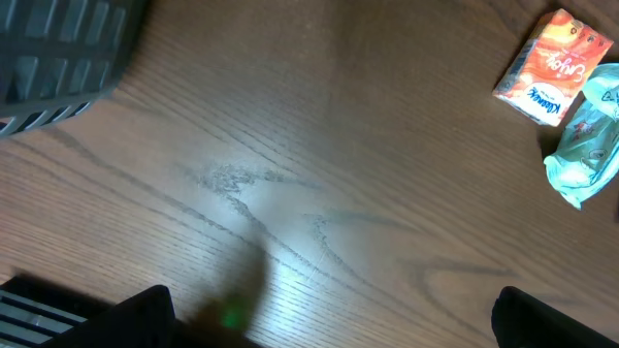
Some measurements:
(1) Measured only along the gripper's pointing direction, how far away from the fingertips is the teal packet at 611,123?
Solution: 0.194 m
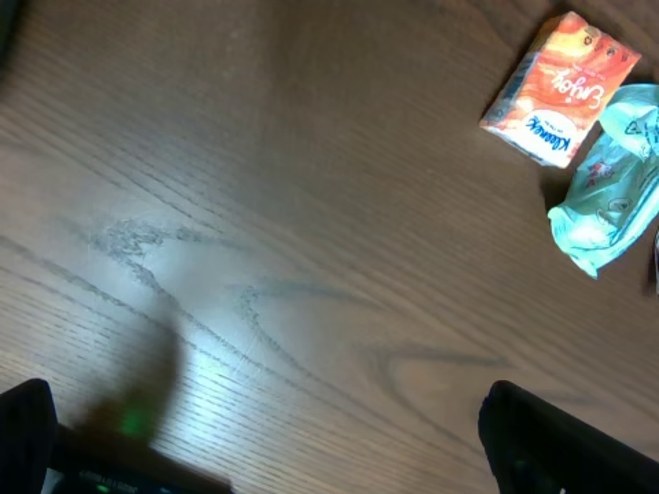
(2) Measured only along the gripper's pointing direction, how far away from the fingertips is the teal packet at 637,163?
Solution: 0.194 m
